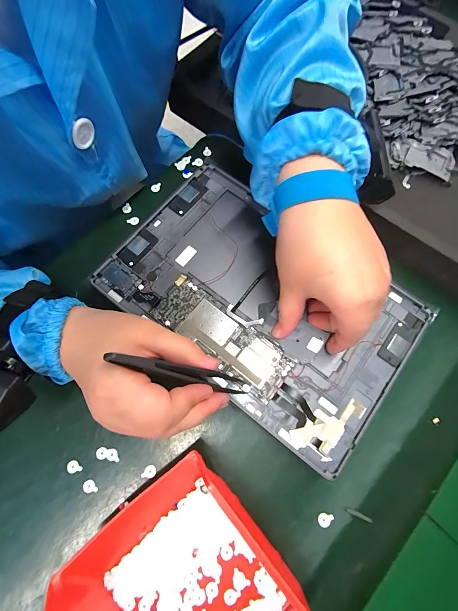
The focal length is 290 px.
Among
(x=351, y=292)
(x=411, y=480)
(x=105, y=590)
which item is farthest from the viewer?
(x=411, y=480)

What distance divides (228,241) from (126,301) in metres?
0.11

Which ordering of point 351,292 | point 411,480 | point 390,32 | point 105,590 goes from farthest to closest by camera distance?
point 390,32 > point 411,480 > point 105,590 > point 351,292

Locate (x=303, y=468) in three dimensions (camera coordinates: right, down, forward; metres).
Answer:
(0.063, 0.136, 0.245)

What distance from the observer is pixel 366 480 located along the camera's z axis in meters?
0.24

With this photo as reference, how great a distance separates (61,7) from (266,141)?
0.408ft

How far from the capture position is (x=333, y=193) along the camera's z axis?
0.624 ft

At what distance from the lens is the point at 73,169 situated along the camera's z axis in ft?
0.77

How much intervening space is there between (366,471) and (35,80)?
13.77 inches

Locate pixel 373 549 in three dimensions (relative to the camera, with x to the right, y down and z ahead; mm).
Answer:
(109, 183, 221)

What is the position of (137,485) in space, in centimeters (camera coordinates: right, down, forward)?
(-7.3, 14.4, 23.5)

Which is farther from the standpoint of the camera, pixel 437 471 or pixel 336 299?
pixel 437 471

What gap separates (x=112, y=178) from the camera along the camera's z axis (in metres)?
0.26

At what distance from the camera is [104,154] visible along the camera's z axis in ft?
0.76

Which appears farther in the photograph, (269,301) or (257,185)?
(269,301)

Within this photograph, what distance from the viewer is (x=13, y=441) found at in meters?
0.24

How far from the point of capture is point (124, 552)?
21.6 cm

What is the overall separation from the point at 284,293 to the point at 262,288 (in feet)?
0.16

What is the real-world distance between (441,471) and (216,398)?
19.8 cm

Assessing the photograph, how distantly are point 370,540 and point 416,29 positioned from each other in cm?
52.3

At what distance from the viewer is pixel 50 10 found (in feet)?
0.46

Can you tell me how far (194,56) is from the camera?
331mm

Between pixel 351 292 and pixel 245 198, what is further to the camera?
pixel 245 198
